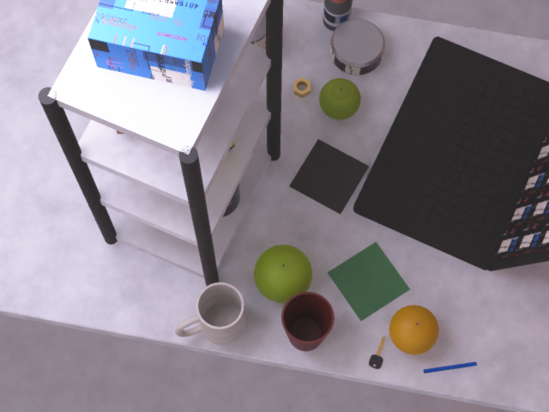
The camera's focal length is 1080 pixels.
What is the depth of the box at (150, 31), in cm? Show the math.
True span: about 13.3 cm
Opposite edges: (94, 19), (218, 46)
Span in pixels = sqrt((218 - 94)^2 + (46 - 19)^2) = 127 px
Distance from the camera = focal length * true span / span in pixels = 1080 * 13.3 / 127 = 113.1 cm
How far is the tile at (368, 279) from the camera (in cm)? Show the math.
True span: about 8.6 cm
Opposite edges: (352, 256), (385, 305)
Span in pixels = sqrt((385 - 352)^2 + (305 - 256)^2) = 59 px
Distance from the camera = focal length * true span / span in pixels = 1080 * 8.6 / 59 = 157.4 cm
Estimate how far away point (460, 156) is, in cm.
164.0
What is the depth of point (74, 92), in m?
1.15
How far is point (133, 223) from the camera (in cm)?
159.7
